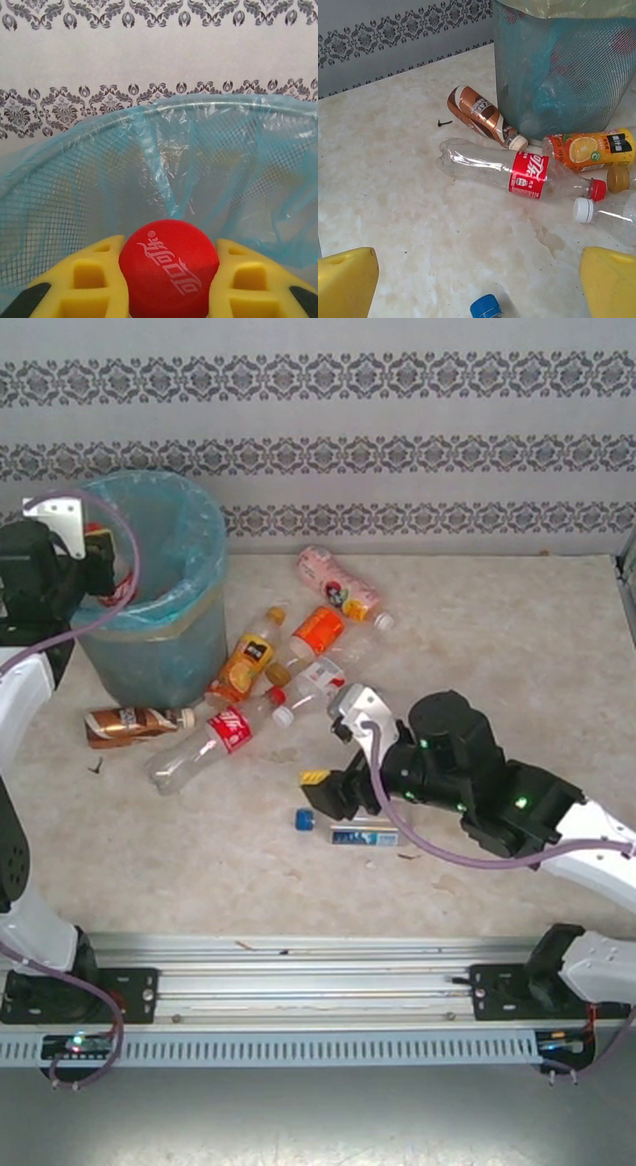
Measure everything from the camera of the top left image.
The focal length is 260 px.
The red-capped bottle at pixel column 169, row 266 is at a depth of 7.2cm.
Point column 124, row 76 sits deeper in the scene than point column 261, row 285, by 24.2cm.
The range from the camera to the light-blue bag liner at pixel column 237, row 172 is 19.7cm.
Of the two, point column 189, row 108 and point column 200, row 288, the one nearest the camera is point column 200, row 288.
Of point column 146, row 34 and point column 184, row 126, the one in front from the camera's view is point column 184, row 126.
